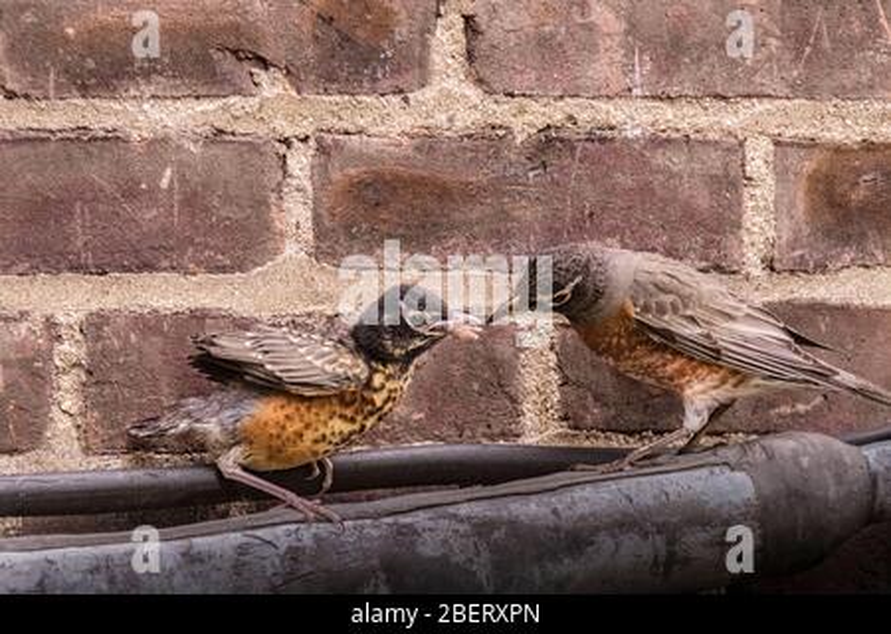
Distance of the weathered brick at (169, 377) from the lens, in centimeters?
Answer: 97.3
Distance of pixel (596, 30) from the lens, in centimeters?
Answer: 100.2
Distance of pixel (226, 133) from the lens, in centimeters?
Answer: 97.0
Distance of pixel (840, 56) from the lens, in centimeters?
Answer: 101.8
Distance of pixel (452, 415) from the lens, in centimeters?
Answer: 100.1
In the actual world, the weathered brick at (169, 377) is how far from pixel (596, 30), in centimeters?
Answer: 26.6
